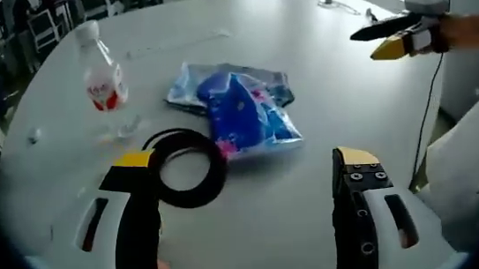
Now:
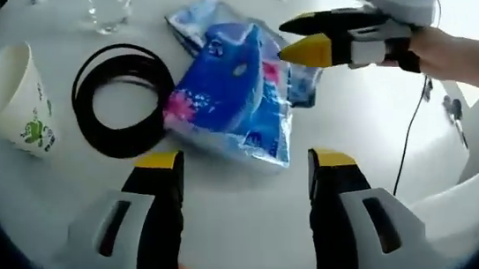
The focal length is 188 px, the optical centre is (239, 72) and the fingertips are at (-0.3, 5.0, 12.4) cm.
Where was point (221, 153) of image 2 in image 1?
[265, 153]
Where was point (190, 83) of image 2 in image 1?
[220, 131]
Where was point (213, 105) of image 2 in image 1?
[242, 134]
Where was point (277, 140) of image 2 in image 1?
[287, 130]
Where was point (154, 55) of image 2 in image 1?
[180, 128]
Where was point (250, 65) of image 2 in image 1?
[245, 98]
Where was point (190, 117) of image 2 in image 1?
[236, 148]
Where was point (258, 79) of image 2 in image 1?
[256, 103]
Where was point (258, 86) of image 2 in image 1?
[258, 108]
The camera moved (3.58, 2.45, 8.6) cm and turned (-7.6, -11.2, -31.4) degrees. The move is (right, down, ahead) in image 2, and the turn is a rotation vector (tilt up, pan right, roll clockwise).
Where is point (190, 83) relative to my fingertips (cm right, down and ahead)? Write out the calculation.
Same point in image 1: (220, 131)
Lens distortion: small
Corrected for the turn = (220, 131) rotated by (7.6, 11.2, 31.4) degrees = (235, 97)
Shift in x = 235 - 190 = 45 px
Pixels from centre = 235 - 239 = -4 px
Depth = (focal length * move right - pixels from centre * move ahead) / shift = (188 * 3.58 - (-4) * 8.6) / 45 = (673.04 - (-34.4)) / 45 = 707.44 / 45 = 15.7 cm
Right of the camera = (x - centre x) * depth / focal length = (190 - 239) * 15.7 / 188 = -4.1 cm
Down from the camera = (y - centre y) * depth / focal length = (83 - 72) * 15.7 / 188 = 0.9 cm
From the fingertips = (right, down, depth) - fingertips = (-4.1, 0.9, 15.7) - (-0.3, 5.0, 12.4) = (-3.8, -4.1, 3.3) cm
Between the fingers? no
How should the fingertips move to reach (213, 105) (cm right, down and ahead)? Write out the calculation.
Same point in image 1: (242, 134)
Lens distortion: small
Corrected for the turn = (242, 134) rotated by (7.6, 11.2, 31.4) degrees = (251, 111)
Shift in x = 251 - 213 = 38 px
Pixels from centre = 251 - 239 = 12 px
Depth = (focal length * move right - pixels from centre * move ahead) / shift = (188 * 3.58 - 12 * 8.6) / 38 = (673.04 - 103.2) / 38 = 569.84 / 38 = 15.0 cm
Right of the camera = (x - centre x) * depth / focal length = (213 - 239) * 15.0 / 188 = -2.1 cm
Down from the camera = (y - centre y) * depth / focal length = (105 - 72) * 15.0 / 188 = 2.6 cm
From the fingertips = (right, down, depth) - fingertips = (-2.1, 2.6, 15.0) - (-0.3, 5.0, 12.4) = (-1.8, -2.4, 2.6) cm
Between the fingers? no
